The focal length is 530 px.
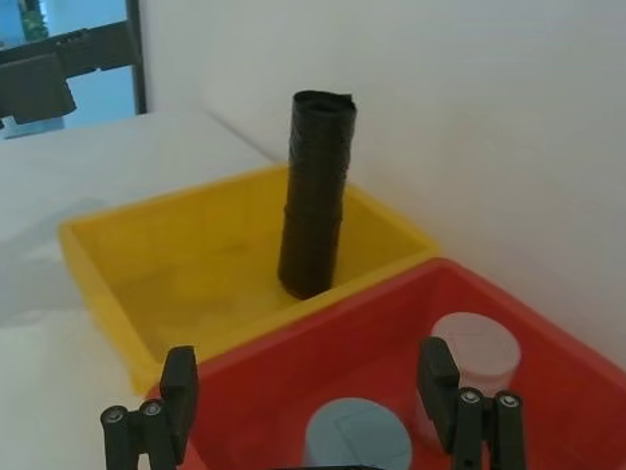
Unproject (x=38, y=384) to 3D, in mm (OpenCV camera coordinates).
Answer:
(-188, 103, 348)

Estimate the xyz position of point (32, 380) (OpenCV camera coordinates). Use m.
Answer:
(-0.193, 0.101, 0.350)

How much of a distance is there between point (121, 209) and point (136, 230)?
0.073ft

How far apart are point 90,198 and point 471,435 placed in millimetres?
487

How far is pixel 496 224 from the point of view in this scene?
42.0 centimetres

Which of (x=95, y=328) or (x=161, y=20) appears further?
(x=161, y=20)

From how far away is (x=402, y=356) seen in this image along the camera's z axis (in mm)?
393

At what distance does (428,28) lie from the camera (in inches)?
16.56

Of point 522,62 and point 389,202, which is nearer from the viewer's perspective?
point 522,62

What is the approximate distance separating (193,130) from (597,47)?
50.0 cm

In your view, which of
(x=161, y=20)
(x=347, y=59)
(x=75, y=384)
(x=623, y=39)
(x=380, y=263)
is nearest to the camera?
(x=623, y=39)

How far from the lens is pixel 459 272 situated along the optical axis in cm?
38.4

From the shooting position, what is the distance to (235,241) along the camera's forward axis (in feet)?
1.591

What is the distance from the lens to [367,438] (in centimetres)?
24.5

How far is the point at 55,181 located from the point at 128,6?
414mm

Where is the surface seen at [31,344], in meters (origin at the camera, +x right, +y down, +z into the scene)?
(-0.207, 0.081, 0.374)

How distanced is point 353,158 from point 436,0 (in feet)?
0.556

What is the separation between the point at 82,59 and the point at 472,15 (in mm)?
282

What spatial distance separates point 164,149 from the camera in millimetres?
647

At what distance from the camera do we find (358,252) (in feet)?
1.521

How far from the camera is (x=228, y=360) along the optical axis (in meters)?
0.292

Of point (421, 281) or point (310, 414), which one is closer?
point (310, 414)

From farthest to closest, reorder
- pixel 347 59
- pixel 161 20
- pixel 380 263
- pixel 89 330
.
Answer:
pixel 161 20
pixel 347 59
pixel 380 263
pixel 89 330
